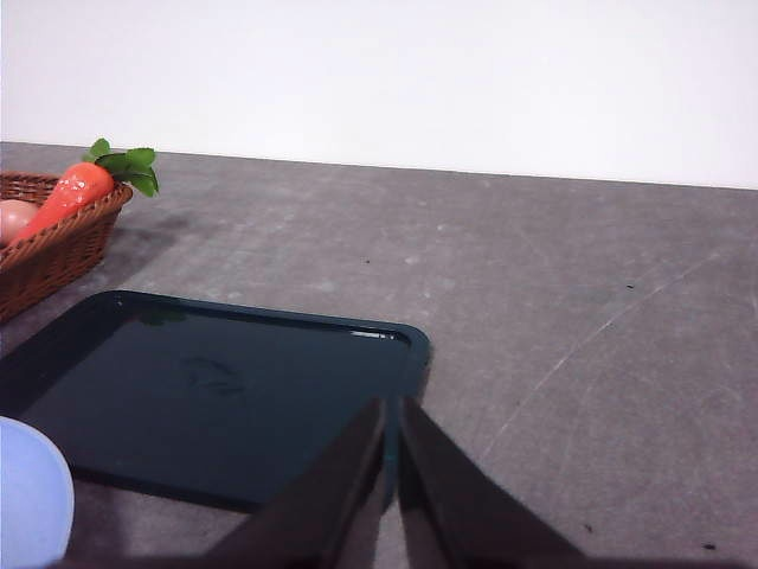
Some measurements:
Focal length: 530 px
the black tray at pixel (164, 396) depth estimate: 32.3 cm
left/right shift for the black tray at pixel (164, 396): left by 13.6 cm
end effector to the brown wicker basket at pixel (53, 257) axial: 28.7 cm
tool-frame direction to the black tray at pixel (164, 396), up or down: down
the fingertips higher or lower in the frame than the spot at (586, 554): higher
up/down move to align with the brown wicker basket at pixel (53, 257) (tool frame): down by 5.9 cm
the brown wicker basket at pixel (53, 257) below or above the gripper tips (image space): above
